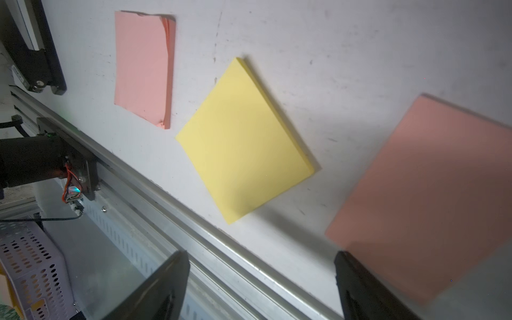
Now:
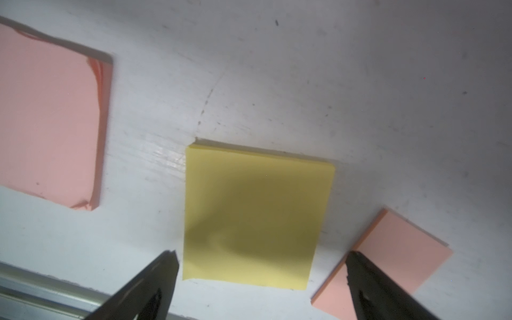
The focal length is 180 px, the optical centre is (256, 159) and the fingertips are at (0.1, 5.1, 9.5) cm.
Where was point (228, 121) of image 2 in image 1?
[234, 36]
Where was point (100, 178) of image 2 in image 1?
[170, 106]
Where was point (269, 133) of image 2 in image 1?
[266, 35]
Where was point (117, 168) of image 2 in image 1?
[176, 96]
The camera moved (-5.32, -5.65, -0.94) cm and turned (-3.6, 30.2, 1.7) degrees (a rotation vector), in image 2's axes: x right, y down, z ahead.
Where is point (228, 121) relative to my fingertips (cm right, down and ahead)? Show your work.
Match in image 1: (234, 36)
Lens distortion: small
With the camera's turn undone = (234, 36) rotated by (3.6, -30.2, -1.7) degrees = (109, -15)
Parallax in y = -15 - 121 = -136 px
Pixels from centre = -15 - 159 = -174 px
Depth = (focal length × move down - pixels from centre × move ahead) / parallax = (180 × (-5.65) - (-174) × (-0.94)) / (-136) = (-1017 - 163.56) / (-136) = -1180.56 / (-136) = 8.7 cm
Right of the camera = (x - centre x) × depth / focal length = (228 - 256) × 8.7 / 180 = -1.4 cm
Down from the camera = (y - centre y) × depth / focal length = (121 - 159) × 8.7 / 180 = -1.8 cm
Offset = (right, down, depth) - fingertips = (-1.4, -1.8, 8.7) - (0.1, 5.1, 9.5) = (-1.5, -6.9, -0.8) cm
Is that point where the fingertips would close? no
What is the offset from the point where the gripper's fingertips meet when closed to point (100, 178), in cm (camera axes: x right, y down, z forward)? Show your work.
Match in image 1: (170, 106)
Lens distortion: small
With the camera's turn undone = (170, 106) rotated by (3.6, -30.2, -1.7) degrees = (-19, 62)
Parallax in x = -19 - 100 = -119 px
Pixels from centre = -19 - 256 = -275 px
Depth = (focal length × move right - pixels from centre × move ahead) / parallax = (180 × (-5.32) - (-275) × (-0.94)) / (-119) = (-957.6 - 258.5) / (-119) = -1216.1 / (-119) = 10.2 cm
Right of the camera = (x - centre x) × depth / focal length = (100 - 256) × 10.2 / 180 = -8.8 cm
Down from the camera = (y - centre y) × depth / focal length = (178 - 159) × 10.2 / 180 = 1.1 cm
Offset = (right, down, depth) - fingertips = (-8.8, 1.1, 10.2) - (0.1, 5.1, 9.5) = (-8.9, -4.0, 0.7) cm
Is that point where the fingertips would close? no
